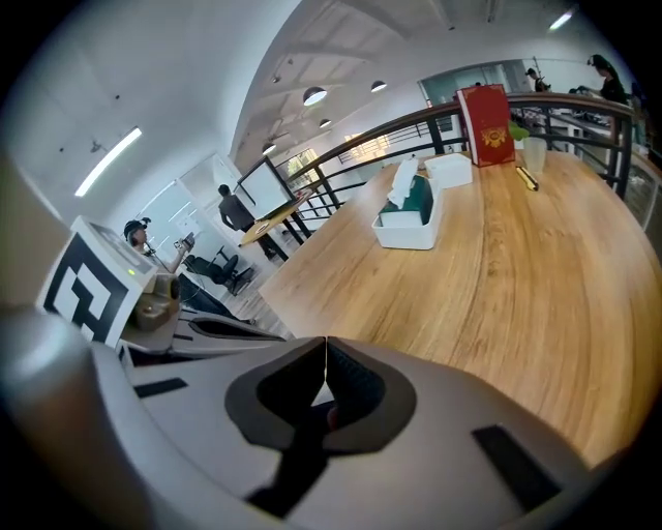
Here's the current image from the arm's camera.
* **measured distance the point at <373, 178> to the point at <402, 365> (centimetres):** 88.1
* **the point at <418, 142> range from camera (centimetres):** 411.3
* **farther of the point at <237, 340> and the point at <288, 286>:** point at <288, 286>
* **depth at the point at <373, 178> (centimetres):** 76.0
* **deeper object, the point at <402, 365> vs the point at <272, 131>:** point at <272, 131>
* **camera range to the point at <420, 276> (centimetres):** 24.8
